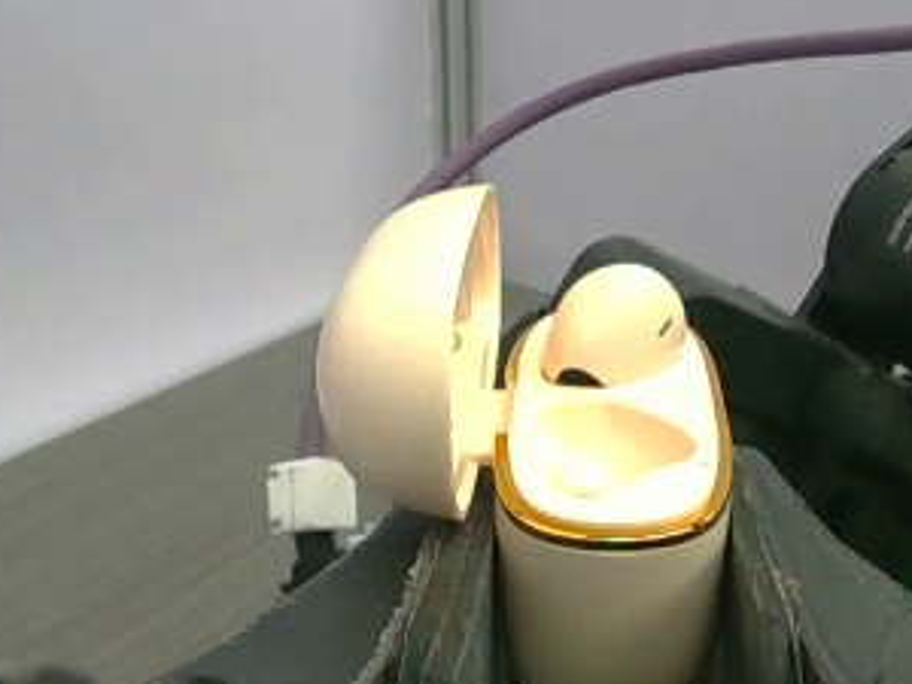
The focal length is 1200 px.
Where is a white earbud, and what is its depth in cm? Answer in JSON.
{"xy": [618, 329], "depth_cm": 12.4}
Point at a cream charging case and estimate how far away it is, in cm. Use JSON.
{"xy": [612, 475], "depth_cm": 10.8}
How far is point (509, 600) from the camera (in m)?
0.111
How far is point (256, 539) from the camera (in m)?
0.655
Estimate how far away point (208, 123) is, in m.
0.835
